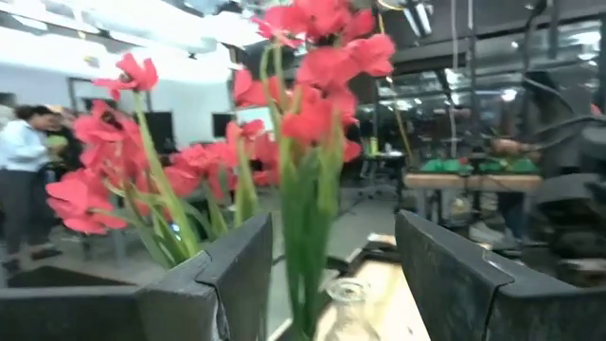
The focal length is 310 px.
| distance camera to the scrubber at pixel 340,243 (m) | not in frame |
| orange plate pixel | not in the image |
